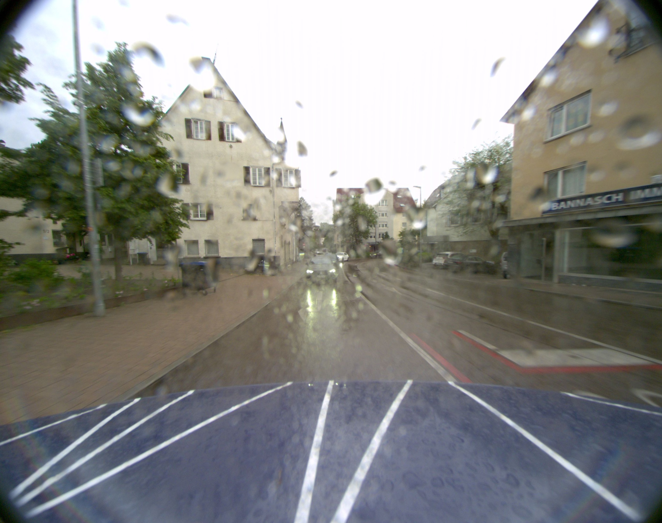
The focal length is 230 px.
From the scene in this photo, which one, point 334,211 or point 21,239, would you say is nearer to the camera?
point 21,239

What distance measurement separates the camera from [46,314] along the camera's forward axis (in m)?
5.26

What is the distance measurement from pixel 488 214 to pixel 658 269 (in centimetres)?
1064

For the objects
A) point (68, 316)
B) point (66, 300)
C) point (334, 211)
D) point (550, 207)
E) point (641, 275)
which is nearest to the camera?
point (68, 316)

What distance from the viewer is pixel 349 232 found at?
51275 millimetres

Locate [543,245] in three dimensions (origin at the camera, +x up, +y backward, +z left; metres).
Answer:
(0.97, -12.46, -11.34)

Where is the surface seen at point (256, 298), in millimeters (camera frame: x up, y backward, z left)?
(-1405, -9434, 3075)

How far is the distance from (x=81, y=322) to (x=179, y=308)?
2.16 m

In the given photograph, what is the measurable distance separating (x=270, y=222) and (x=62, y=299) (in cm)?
1301

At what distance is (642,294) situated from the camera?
8.14 meters

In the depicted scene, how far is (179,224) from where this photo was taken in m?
9.79

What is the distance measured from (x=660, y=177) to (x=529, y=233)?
13.6 feet

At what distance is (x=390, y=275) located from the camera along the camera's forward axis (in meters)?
17.6

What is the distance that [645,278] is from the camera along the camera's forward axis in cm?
1109

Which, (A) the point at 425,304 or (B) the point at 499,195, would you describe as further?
(B) the point at 499,195

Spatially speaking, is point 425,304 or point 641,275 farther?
point 641,275

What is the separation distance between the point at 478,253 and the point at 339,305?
20.7 meters

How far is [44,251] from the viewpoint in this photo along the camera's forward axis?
50.6 ft

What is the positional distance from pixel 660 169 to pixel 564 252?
376 cm

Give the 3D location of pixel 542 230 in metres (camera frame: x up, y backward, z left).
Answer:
(1.57, -10.90, -9.86)

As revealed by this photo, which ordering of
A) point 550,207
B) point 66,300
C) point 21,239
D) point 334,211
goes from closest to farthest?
point 66,300, point 550,207, point 21,239, point 334,211

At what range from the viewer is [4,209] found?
583 inches

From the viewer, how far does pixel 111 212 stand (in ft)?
24.3
